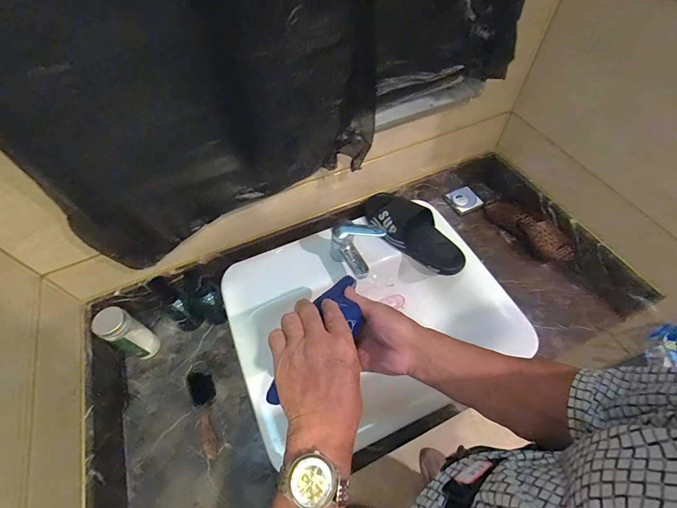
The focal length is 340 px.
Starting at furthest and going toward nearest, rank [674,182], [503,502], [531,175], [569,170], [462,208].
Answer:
1. [462,208]
2. [531,175]
3. [569,170]
4. [674,182]
5. [503,502]

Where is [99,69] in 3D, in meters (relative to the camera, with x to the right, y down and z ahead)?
(-0.299, -0.230, 0.419)

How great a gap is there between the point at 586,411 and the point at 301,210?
642 millimetres

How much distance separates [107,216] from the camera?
0.522 metres

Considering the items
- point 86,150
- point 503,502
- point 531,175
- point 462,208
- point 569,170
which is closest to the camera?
point 503,502

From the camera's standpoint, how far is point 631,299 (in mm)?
744

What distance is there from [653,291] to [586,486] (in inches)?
26.76

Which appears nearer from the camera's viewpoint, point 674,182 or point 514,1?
point 514,1

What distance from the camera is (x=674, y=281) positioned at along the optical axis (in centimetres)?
68.6

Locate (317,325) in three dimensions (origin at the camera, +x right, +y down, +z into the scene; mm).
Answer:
(-23, 77, 360)

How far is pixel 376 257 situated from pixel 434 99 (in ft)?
1.192

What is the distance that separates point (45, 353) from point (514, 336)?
0.865m

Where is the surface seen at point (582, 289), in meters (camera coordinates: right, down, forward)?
(0.588, 0.085, 0.809)

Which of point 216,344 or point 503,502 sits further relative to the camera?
point 216,344

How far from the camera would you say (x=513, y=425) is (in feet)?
1.300

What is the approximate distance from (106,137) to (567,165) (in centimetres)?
91.9

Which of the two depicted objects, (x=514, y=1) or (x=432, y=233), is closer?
(x=514, y=1)

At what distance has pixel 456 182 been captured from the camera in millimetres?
995

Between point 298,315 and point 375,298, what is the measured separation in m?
0.504

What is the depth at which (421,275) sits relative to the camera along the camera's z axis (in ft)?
2.793

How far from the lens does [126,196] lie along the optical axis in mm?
517

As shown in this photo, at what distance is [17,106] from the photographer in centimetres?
38.8

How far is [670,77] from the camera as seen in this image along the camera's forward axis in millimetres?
561
